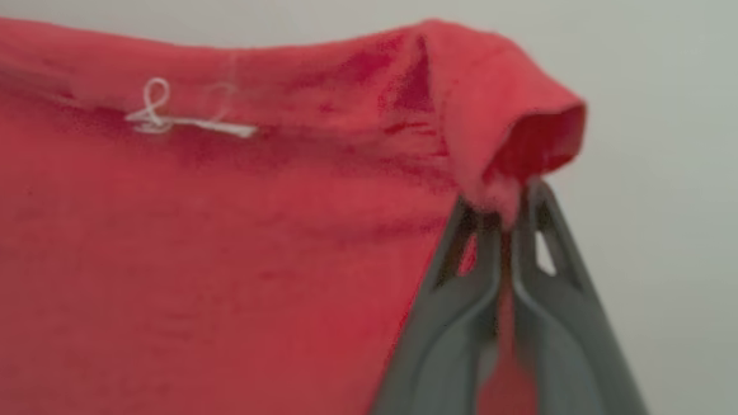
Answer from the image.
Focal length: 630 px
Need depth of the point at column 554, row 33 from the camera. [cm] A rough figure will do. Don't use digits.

twenty-four centimetres

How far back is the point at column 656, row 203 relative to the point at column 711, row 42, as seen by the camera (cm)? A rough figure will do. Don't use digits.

four centimetres

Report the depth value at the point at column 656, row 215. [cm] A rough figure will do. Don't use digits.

twenty-six centimetres

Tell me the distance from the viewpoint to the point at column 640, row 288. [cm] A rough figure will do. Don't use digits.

twenty-seven centimetres

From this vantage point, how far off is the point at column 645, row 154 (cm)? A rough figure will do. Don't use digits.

twenty-five centimetres

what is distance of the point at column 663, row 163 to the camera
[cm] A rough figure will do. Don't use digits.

twenty-five centimetres

